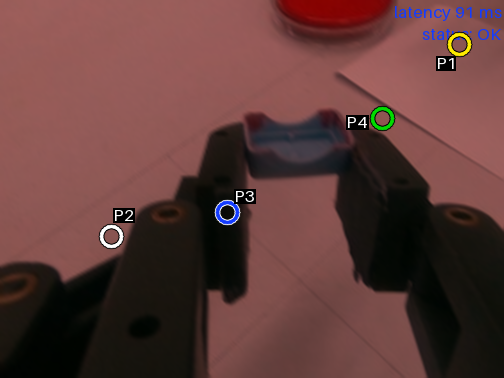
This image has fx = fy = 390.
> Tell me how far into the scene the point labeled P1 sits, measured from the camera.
23.0 centimeters
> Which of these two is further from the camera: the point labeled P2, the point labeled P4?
the point labeled P4
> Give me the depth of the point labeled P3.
7.6 centimeters
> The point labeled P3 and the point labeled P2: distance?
11.2 centimeters
